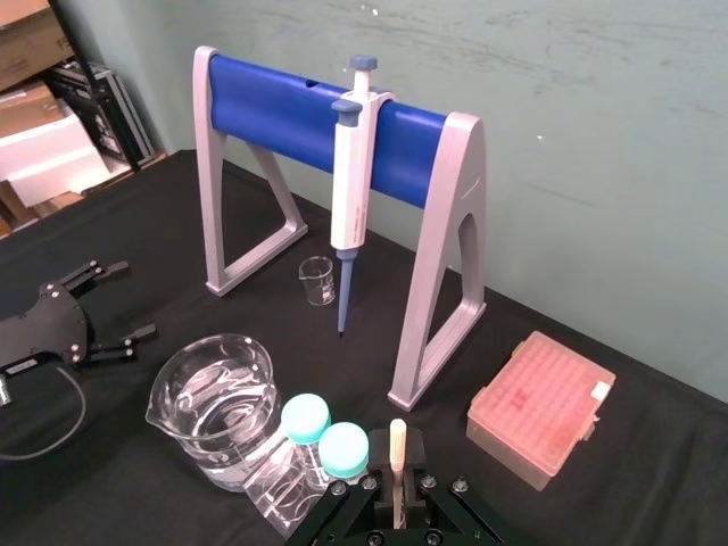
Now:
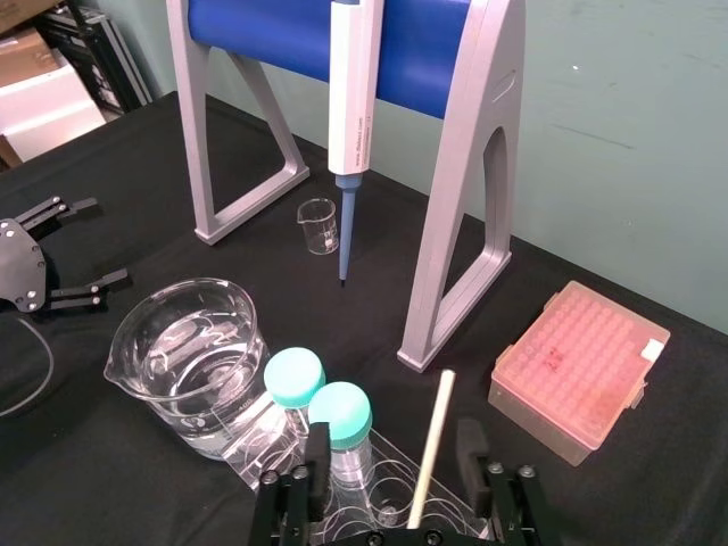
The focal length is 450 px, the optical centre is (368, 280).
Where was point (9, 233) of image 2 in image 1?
[54, 294]
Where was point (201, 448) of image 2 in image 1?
[222, 481]
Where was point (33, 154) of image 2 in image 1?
[36, 199]
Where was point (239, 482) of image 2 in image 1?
[253, 510]
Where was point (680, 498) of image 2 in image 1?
[626, 516]
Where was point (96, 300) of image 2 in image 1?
[129, 352]
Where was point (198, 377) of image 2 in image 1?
[217, 417]
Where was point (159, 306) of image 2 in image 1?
[189, 356]
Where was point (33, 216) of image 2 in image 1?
[73, 278]
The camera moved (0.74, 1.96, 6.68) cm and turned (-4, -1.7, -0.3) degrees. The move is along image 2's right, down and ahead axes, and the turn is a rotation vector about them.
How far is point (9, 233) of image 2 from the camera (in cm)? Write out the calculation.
Same point in image 1: (54, 294)
Lens distortion: small
With the camera's turn undone = (54, 294) rotated by (4, 1.7, 0.3) degrees = (73, 261)
Shift in x = 73 - 9 = 64 px
Pixels from centre = 73 - 368 = -295 px
Depth = (focal length · move right - pixels from centre · move ahead) / shift = (450 · 0.74 - (-295) · 6.68) / 64 = (333 - (-1970.6)) / 64 = 2303.6 / 64 = 36.0 cm
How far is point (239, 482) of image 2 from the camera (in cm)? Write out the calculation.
Same point in image 1: (253, 510)
Lens distortion: small
With the camera's turn undone = (253, 510) rotated by (4, 1.7, 0.3) degrees = (269, 470)
Shift in x = 269 - 239 = 30 px
Pixels from centre = 269 - 368 = -99 px
Depth = (focal length · move right - pixels from centre · move ahead) / shift = (450 · 0.74 - (-99) · 6.68) / 30 = (333 - (-661.32)) / 30 = 994.32 / 30 = 33.1 cm
